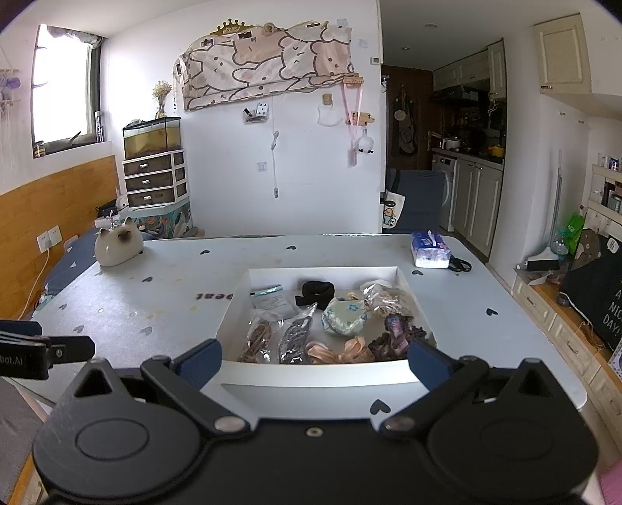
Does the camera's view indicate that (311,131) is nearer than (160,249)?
No

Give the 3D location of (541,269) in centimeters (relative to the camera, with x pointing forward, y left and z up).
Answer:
(152.8, -151.4, 0.0)

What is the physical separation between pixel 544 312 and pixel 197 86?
2.486 m

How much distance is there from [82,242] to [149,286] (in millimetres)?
896

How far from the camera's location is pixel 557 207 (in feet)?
4.764

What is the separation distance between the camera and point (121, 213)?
4.503 ft

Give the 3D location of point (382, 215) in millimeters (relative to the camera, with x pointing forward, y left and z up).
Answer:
(1715, -398, 334)

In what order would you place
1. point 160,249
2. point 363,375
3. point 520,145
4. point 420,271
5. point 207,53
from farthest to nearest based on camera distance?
point 520,145, point 207,53, point 160,249, point 420,271, point 363,375

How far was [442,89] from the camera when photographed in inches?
108.38

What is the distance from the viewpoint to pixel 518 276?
172.0cm

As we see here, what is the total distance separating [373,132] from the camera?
1436mm

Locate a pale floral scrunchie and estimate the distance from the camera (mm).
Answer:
(344, 316), 453 mm

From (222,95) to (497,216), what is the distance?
2.168 m

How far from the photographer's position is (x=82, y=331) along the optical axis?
46.3cm

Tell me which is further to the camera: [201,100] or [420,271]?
[201,100]

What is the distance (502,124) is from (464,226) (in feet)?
3.611

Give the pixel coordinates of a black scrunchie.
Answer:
(316, 290)

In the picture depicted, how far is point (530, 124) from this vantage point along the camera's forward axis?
1360mm

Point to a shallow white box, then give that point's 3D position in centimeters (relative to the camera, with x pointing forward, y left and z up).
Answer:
[315,376], at (36.4, 0.3, -14.0)

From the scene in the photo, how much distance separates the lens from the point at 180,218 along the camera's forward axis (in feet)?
5.004
